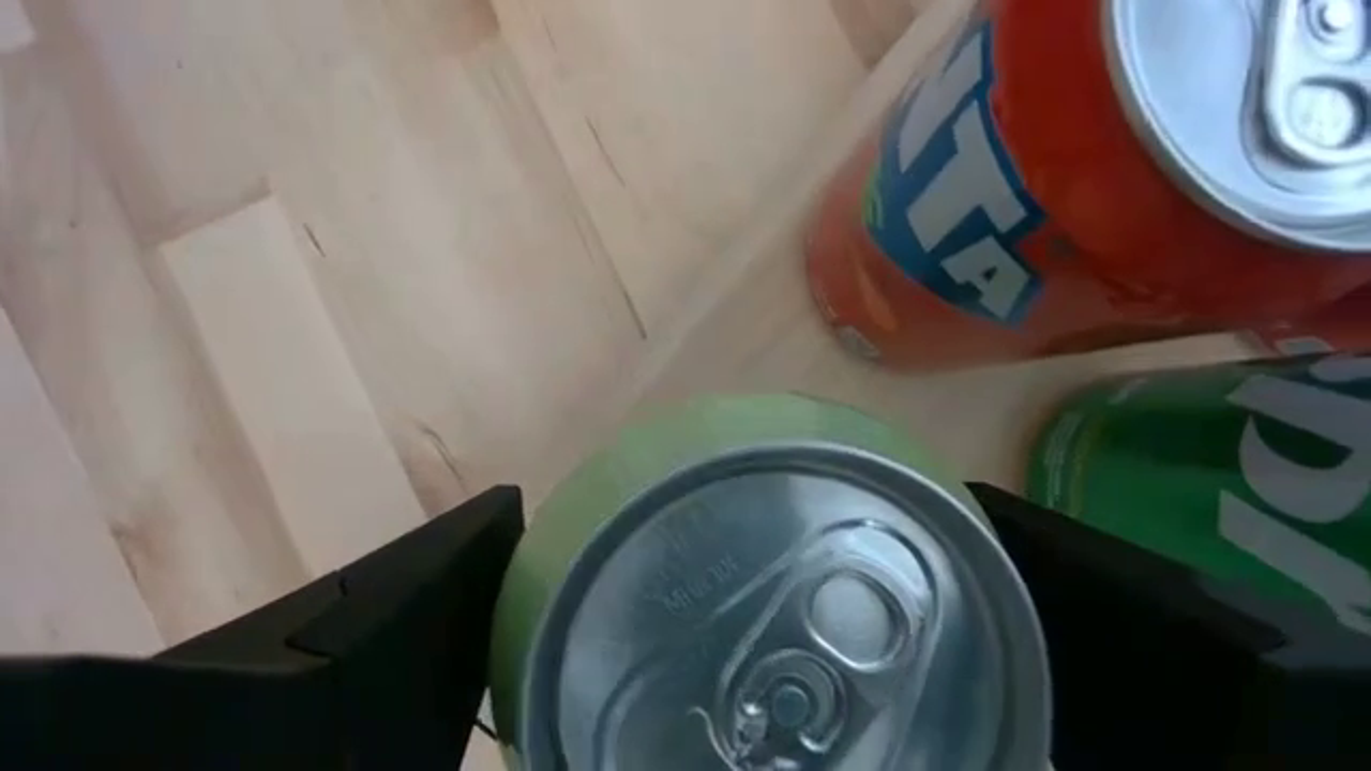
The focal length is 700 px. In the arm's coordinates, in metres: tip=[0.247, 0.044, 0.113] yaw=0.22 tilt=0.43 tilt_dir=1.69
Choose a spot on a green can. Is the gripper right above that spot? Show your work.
Green can: pixel (1207, 459)
Where the gripper would land: (748, 508)
Gap right in the image ≈ 0.095 m
Gap up in the image ≈ 0.007 m
Image right, in the arm's axes = (cos(yaw), sin(yaw)) = (cos(0.22), sin(0.22)) = (0.976, 0.218)
Image up, in the arm's axes = (-sin(yaw), cos(yaw)) = (-0.218, 0.976)
Move = gap right × image right + gap up × image up = 0.095 × (0.976, 0.218) + 0.007 × (-0.218, 0.976) = (0.091, 0.028) m
New position = tip + move = (0.247, 0.044) + (0.091, 0.028) = (0.338, 0.072) m
Length of the move = √(0.091² + 0.028²) = 0.095 m
Lined up (within 0.02 m)? 0.095 ≥ 0.02, so no
